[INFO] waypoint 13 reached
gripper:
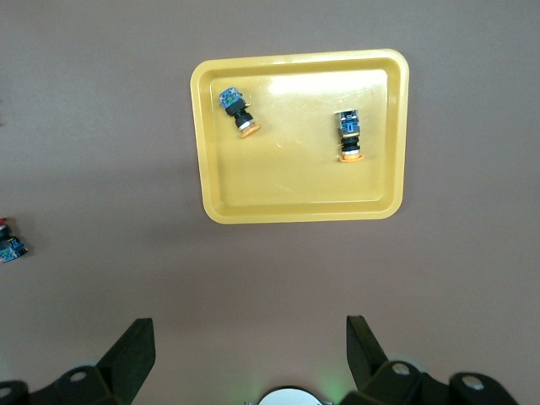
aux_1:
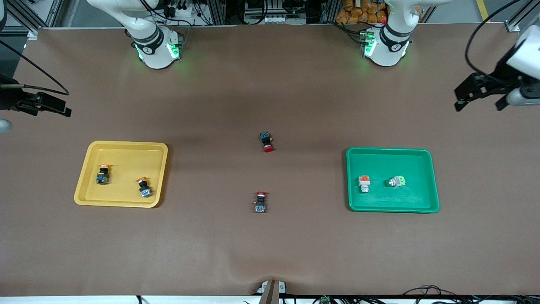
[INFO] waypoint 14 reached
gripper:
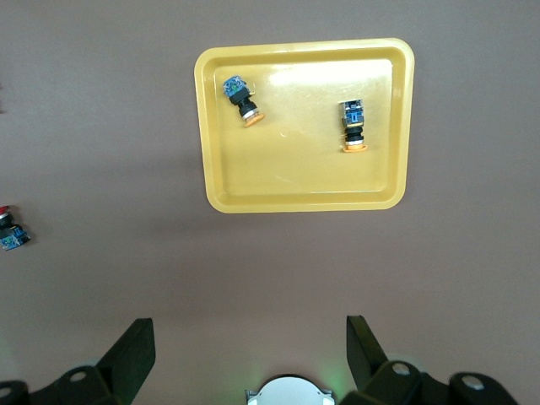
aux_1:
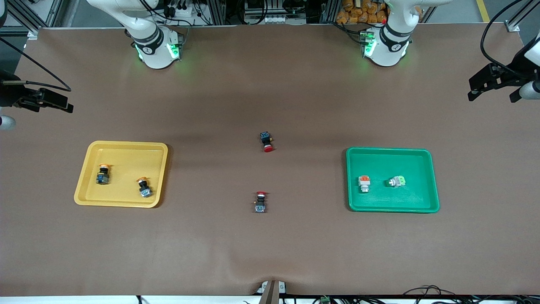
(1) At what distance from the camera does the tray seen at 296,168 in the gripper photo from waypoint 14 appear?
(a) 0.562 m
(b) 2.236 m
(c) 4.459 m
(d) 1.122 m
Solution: a
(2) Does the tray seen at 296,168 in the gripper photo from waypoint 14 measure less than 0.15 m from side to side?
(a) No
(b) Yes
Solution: a
